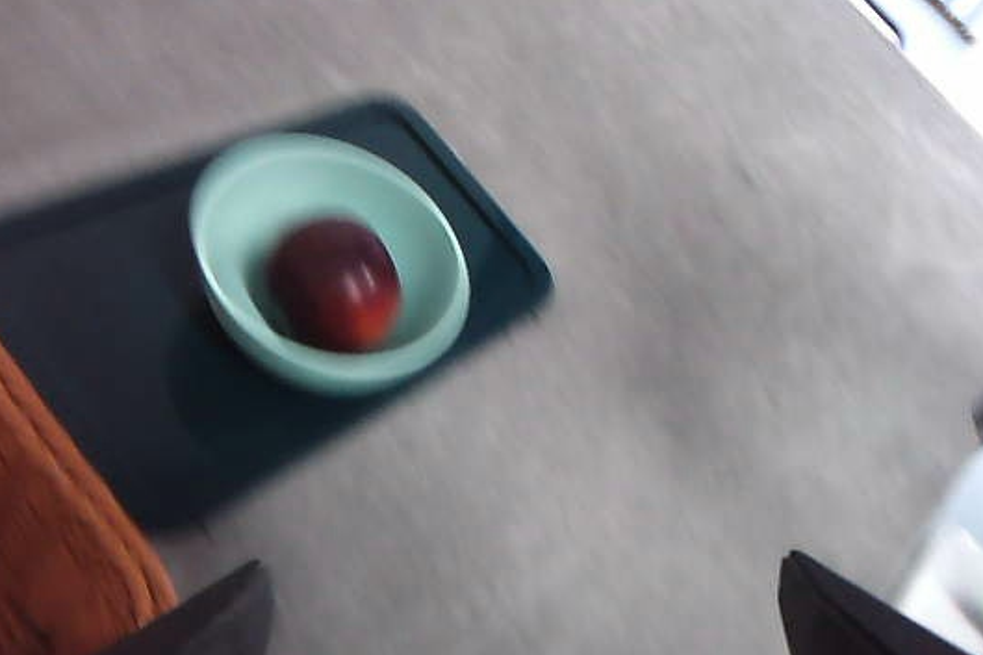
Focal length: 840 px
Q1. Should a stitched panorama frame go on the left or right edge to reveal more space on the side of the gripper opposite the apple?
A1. right

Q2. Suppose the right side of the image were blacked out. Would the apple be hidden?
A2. no

